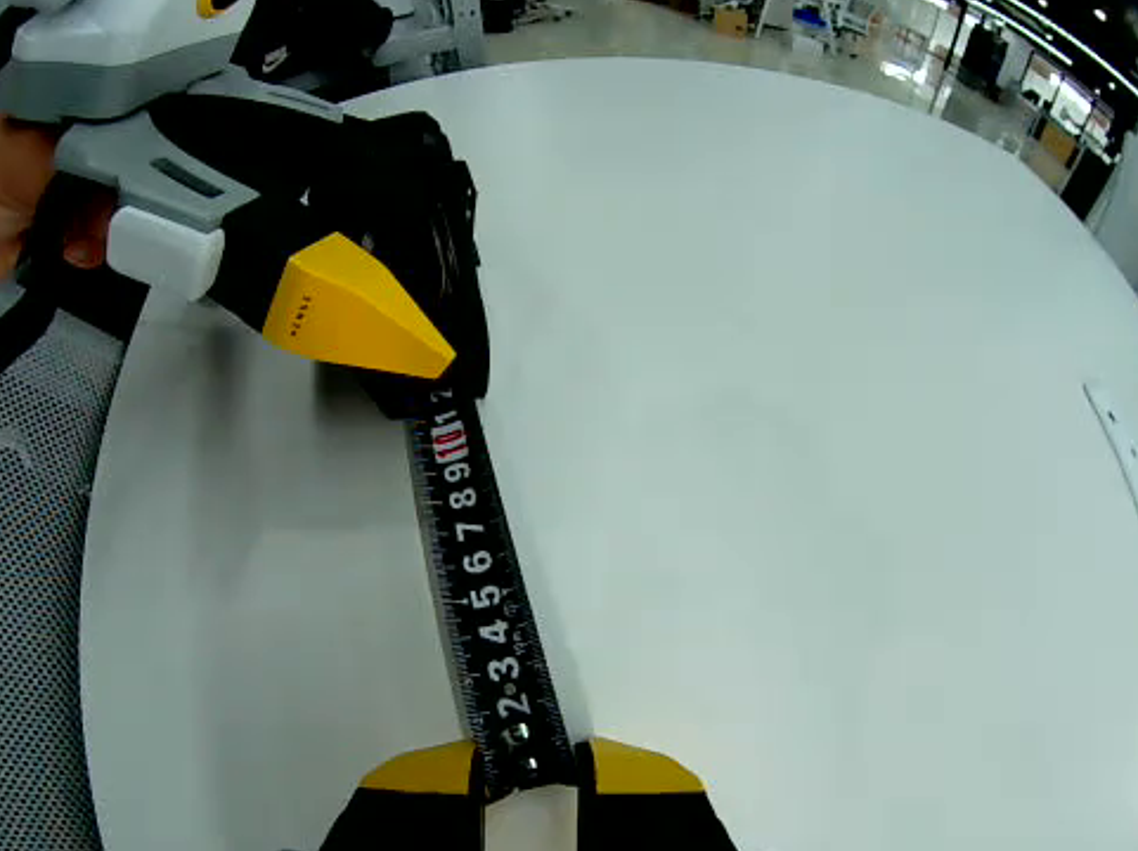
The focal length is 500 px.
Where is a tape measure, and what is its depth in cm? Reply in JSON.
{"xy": [505, 684], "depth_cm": 11.2}
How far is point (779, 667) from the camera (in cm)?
12.8
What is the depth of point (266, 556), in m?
0.151
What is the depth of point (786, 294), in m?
0.181
